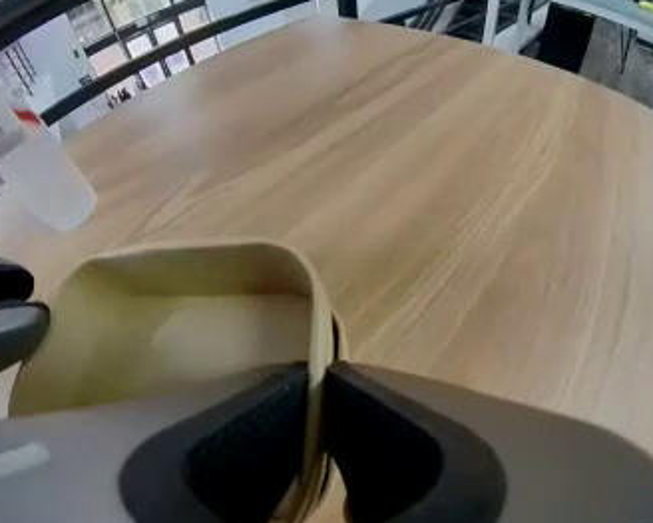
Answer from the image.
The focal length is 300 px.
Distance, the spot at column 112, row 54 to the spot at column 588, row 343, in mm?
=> 7782 millimetres
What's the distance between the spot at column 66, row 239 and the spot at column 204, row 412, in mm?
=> 305 millimetres
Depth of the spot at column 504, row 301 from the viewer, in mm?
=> 178 millimetres
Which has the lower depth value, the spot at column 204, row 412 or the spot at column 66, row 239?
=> The spot at column 204, row 412
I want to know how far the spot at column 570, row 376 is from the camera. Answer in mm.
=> 147 millimetres
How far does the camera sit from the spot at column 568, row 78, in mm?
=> 313 millimetres
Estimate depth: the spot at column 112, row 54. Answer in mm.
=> 4561 millimetres
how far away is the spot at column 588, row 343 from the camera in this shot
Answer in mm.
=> 154 millimetres
